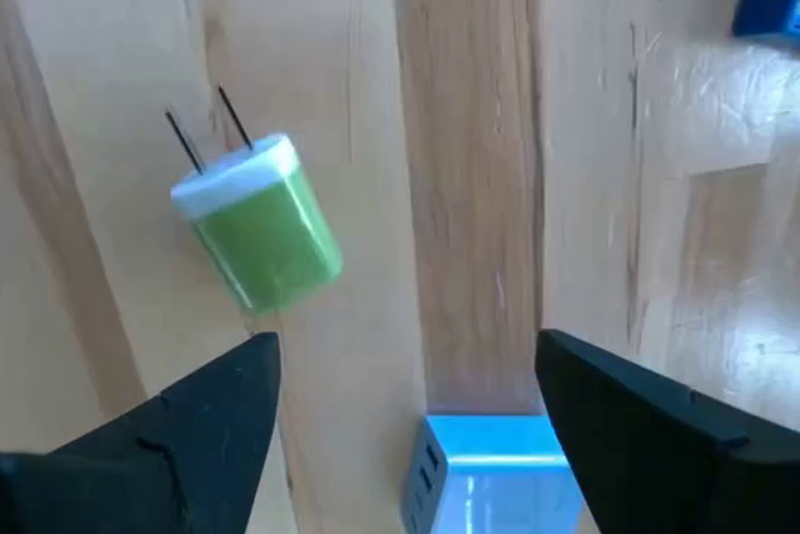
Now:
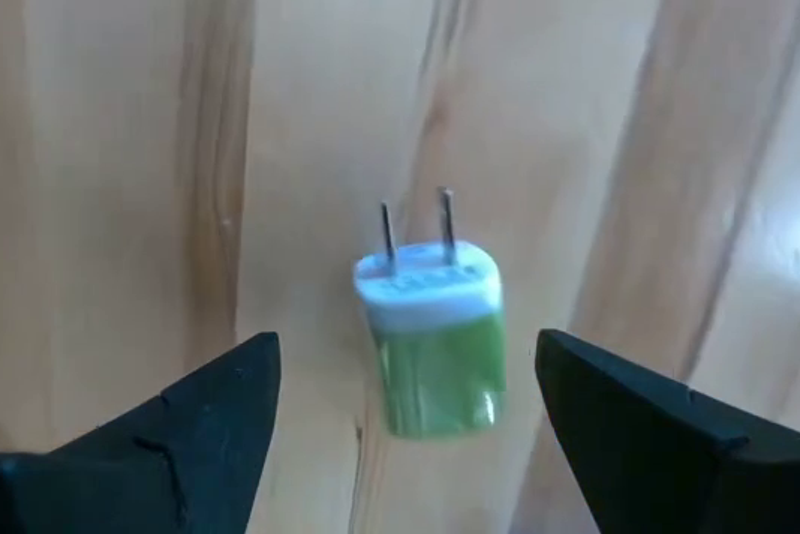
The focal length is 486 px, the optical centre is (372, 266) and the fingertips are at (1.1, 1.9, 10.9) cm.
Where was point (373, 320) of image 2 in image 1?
[184, 212]
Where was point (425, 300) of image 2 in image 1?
[221, 182]
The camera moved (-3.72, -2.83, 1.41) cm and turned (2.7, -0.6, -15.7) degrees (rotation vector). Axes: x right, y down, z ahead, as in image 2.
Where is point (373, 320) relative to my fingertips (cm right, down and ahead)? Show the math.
Match in image 1: (184, 212)
Lens distortion: small
Without the rotation = (184, 212) rotated by (-2.7, 0.6, 15.7) degrees = (209, 187)
Parallax in x = 209 - 373 = -164 px
Pixels from centre = 209 - 372 = -163 px
Depth = (focal length * move right - pixels from centre * move ahead) / parallax = (486 * (-3.72) - (-163) * 1.41) / (-164) = (-1807.92 - (-229.83)) / (-164) = -1578.09 / (-164) = 9.6 cm
Right of the camera = (x - centre x) * depth / focal length = (373 - 372) * 9.6 / 486 = 0.0 cm
Down from the camera = (y - centre y) * depth / focal length = (320 - 266) * 9.6 / 486 = 1.1 cm
Offset = (right, down, depth) - fingertips = (0.0, 1.1, 9.6) - (1.1, 1.9, 10.9) = (-1.1, -0.8, -1.3) cm
Is that point where the fingertips would close? maybe
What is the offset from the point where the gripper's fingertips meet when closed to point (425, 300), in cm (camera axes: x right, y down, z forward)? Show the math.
Match in image 1: (221, 182)
Lens distortion: small
Without the rotation = (221, 182) rotated by (-2.7, 0.6, 15.7) degrees = (253, 169)
Parallax in x = 253 - 425 = -172 px
Pixels from centre = 253 - 372 = -119 px
Depth = (focal length * move right - pixels from centre * move ahead) / parallax = (486 * (-3.72) - (-119) * 1.41) / (-172) = (-1807.92 - (-167.79)) / (-172) = -1640.13 / (-172) = 9.5 cm
Right of the camera = (x - centre x) * depth / focal length = (425 - 372) * 9.5 / 486 = 1.0 cm
Down from the camera = (y - centre y) * depth / focal length = (300 - 266) * 9.5 / 486 = 0.7 cm
Offset = (right, down, depth) - fingertips = (1.0, 0.7, 9.5) - (1.1, 1.9, 10.9) = (-0.1, -1.2, -1.4) cm
Is that point where the fingertips would close? maybe
